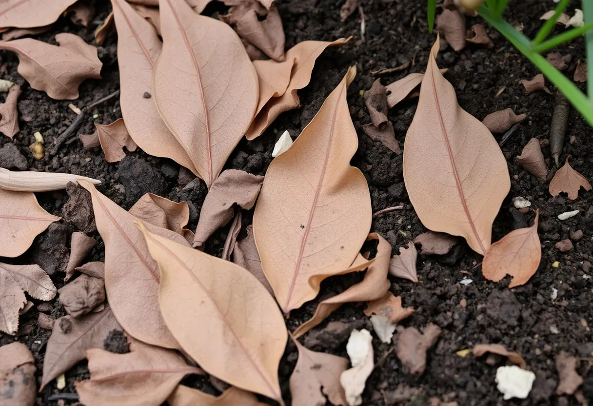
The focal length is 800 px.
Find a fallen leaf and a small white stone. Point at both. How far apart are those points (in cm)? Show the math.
Fallen leaf: pixel (313, 206), depth ≈ 31.0 cm
Small white stone: pixel (514, 381), depth ≈ 27.7 cm
Offset across the image ≈ 9.2 cm
Depth offset = 31.0 - 27.7 = 3.3 cm
Distance = √(offset across the image² + depth offset²) = √(9.2² + 3.3²) = 9.8 cm
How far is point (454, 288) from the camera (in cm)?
30.1
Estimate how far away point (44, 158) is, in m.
0.35
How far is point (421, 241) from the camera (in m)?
0.31
